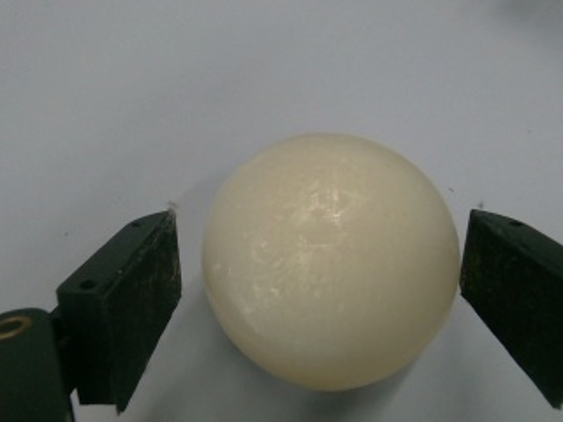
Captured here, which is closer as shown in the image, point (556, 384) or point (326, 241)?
point (556, 384)

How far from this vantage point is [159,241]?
0.275 feet

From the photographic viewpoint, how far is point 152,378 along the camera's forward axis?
0.109 meters

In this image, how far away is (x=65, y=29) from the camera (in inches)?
6.56

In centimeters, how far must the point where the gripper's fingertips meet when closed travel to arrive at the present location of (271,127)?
5.4

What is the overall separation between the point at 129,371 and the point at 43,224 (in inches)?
3.20

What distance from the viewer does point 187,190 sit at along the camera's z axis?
13.5 centimetres

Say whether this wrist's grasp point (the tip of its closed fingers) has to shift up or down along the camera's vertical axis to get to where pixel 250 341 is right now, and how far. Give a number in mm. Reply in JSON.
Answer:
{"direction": "down", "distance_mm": 22}

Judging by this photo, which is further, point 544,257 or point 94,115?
point 94,115

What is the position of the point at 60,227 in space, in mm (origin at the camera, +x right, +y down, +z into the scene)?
(-74, 6, 128)

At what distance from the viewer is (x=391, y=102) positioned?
0.154 m

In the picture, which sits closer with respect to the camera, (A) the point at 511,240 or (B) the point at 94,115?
(A) the point at 511,240

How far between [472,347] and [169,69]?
151 millimetres

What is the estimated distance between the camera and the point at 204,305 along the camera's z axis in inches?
4.66

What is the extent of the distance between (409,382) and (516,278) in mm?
50

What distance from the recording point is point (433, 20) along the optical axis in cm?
17.5

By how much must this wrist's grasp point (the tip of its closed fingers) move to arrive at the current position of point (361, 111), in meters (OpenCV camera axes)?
(0.022, -0.047, 0.038)

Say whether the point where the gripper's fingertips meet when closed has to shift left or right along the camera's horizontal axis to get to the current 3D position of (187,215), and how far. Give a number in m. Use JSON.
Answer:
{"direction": "left", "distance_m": 0.042}

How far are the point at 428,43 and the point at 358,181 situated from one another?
0.107m

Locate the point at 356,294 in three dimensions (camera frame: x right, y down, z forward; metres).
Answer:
(0.017, 0.019, 0.087)

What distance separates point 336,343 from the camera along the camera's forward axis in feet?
0.279

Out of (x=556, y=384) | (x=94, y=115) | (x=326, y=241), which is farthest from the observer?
(x=94, y=115)

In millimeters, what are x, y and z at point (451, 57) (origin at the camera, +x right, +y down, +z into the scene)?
(74, -67, 165)

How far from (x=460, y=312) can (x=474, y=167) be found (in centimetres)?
5.5

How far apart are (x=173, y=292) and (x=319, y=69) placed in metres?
0.113

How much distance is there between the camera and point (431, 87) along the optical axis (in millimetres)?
158

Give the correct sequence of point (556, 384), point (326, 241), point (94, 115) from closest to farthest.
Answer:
1. point (556, 384)
2. point (326, 241)
3. point (94, 115)
